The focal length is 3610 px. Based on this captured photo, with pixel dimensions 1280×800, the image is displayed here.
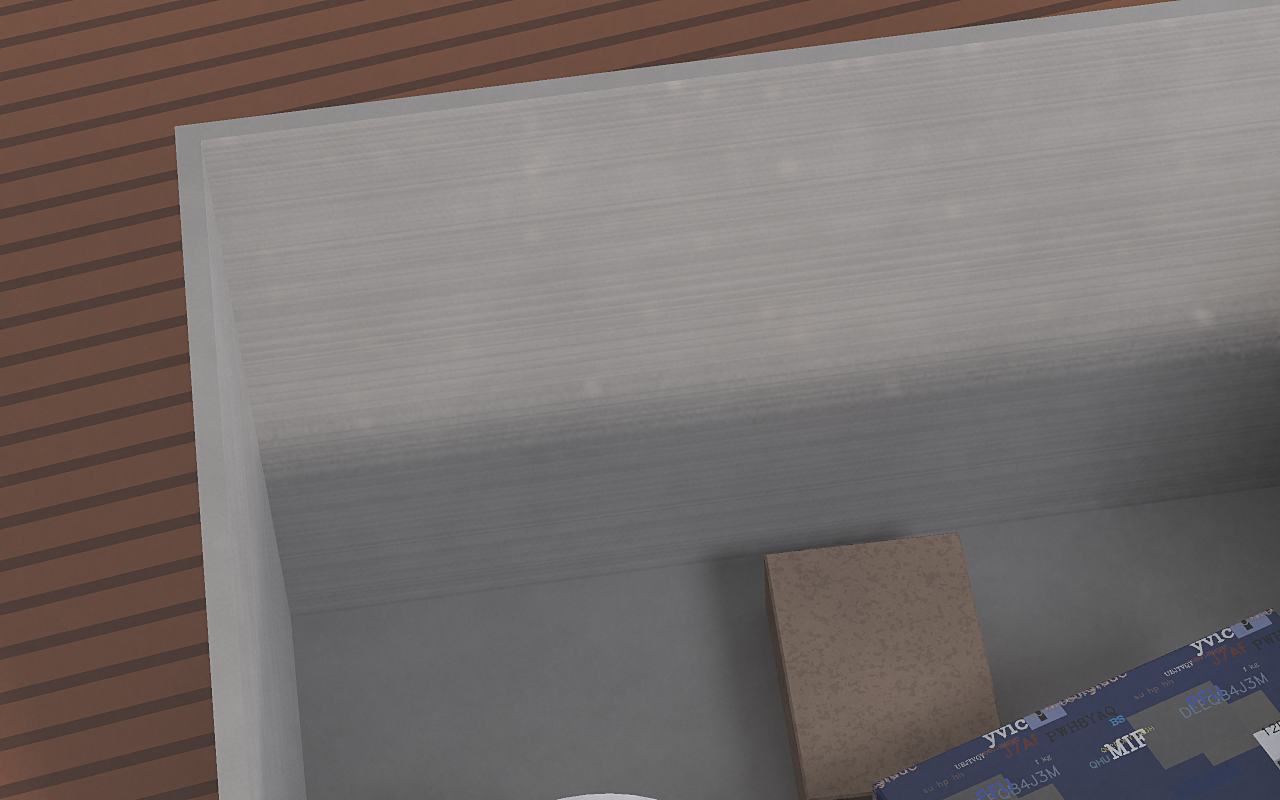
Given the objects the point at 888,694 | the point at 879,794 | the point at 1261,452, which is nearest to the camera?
the point at 879,794

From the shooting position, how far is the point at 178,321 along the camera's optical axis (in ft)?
4.250

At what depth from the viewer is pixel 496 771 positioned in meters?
1.149

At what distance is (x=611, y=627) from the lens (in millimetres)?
1187

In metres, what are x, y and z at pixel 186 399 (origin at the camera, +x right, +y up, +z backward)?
(-0.159, 0.000, -1.269)

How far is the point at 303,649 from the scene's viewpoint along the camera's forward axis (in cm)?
118.6

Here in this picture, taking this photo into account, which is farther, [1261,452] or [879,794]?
[1261,452]

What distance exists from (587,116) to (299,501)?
18.2 centimetres

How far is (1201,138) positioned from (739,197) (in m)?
0.141

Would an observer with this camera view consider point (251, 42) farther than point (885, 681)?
Yes

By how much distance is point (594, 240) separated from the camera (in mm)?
1087

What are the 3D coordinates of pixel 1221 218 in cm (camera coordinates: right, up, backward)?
(18.0, 5.6, -111.6)

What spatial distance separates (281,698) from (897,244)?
232 millimetres

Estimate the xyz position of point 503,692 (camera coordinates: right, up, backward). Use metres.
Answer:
(-0.044, -0.095, -1.170)

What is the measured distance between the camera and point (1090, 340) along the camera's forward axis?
1148 millimetres

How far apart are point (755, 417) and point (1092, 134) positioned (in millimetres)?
149

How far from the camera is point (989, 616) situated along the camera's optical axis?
46.54 inches

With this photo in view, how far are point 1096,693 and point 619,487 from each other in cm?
18.3

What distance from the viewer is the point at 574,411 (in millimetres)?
1141

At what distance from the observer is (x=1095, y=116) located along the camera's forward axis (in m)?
1.077

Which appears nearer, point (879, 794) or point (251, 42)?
point (879, 794)

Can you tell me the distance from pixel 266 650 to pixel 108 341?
287 mm

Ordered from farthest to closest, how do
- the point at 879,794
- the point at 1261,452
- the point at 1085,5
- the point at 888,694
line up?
the point at 1085,5 > the point at 1261,452 > the point at 888,694 > the point at 879,794
